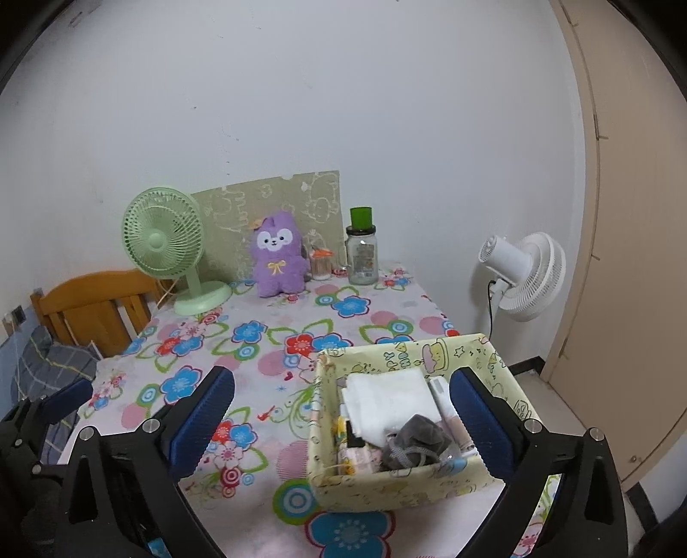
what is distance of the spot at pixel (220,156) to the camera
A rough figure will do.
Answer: 24 inches
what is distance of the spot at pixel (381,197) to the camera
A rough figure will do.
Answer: 28 inches
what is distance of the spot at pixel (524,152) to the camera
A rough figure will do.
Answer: 26 inches
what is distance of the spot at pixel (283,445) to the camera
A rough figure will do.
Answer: 11 inches
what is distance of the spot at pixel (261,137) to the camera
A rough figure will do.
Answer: 24 inches
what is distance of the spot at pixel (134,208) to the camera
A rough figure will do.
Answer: 17 inches
